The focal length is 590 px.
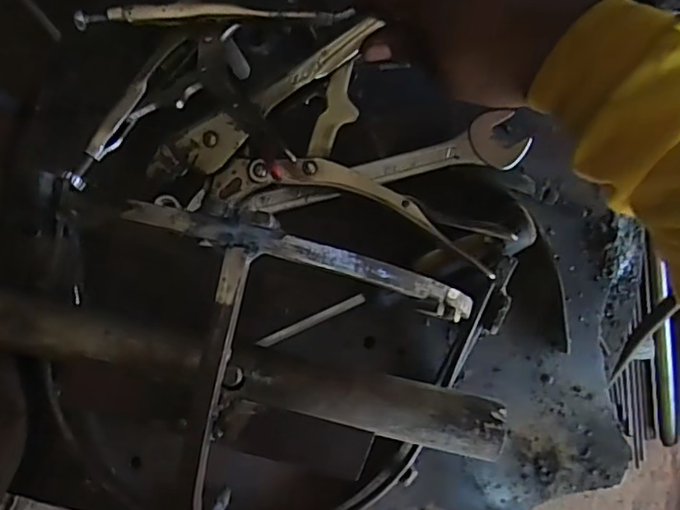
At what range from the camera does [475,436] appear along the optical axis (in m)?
0.306

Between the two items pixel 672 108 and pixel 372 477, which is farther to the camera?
pixel 372 477

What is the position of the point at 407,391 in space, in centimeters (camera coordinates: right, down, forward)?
(3.5, 7.1, 30.7)

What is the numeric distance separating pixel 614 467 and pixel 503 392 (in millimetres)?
79

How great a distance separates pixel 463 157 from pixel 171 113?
0.180 meters

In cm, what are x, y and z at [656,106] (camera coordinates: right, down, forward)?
(12.9, -6.1, 24.0)

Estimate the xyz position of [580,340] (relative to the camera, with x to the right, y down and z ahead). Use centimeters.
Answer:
(14.9, 5.3, 36.4)

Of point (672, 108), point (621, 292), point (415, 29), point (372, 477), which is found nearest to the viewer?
point (672, 108)

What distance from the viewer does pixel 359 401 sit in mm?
308

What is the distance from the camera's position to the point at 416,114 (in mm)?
379

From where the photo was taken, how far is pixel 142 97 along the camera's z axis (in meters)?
0.359

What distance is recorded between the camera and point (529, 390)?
36.3 cm

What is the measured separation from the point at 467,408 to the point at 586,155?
0.141 metres

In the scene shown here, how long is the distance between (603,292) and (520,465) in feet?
0.391

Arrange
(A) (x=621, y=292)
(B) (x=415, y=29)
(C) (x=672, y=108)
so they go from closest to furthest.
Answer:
(C) (x=672, y=108)
(B) (x=415, y=29)
(A) (x=621, y=292)

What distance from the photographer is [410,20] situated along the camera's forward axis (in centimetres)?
30.3

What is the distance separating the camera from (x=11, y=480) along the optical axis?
345mm

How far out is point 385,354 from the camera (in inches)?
14.45

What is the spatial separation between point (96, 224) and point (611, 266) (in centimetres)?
32.2

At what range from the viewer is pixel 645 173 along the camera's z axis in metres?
0.251

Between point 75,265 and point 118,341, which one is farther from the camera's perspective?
point 75,265

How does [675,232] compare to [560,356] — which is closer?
[675,232]

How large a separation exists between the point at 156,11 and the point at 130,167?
9.8cm
